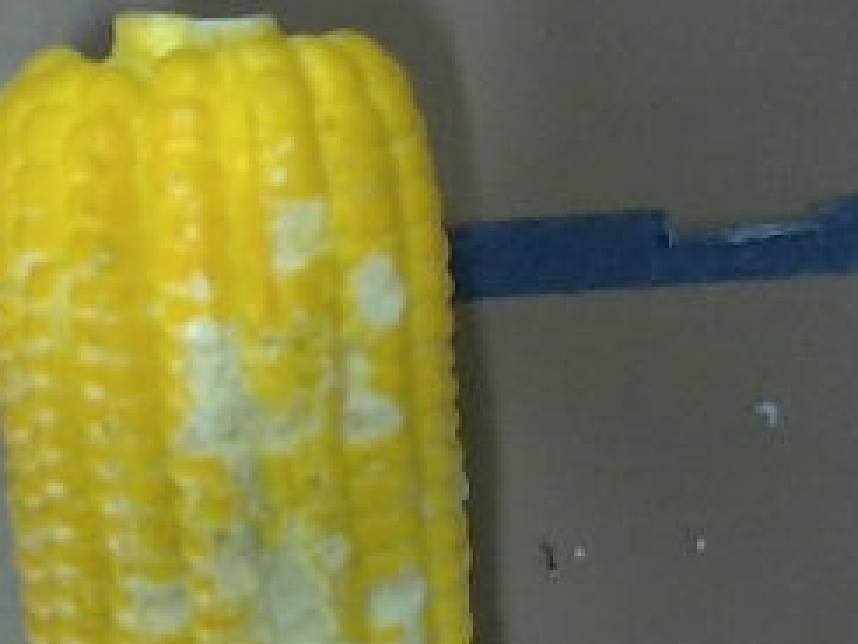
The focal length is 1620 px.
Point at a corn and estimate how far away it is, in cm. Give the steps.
Pixel: (211, 218)
Edge pixels: (16, 532), (463, 495)
Size in the image = sqrt((463 - 16)^2 + (532 - 495)^2) = 449 px
Physical size ≈ 4.8 cm
Depth = focal length * physical size / size in the image = 1620 * 4.8 / 449 = 17.3 cm
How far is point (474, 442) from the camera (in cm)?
20.9
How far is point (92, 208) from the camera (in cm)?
16.2
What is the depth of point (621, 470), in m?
0.210
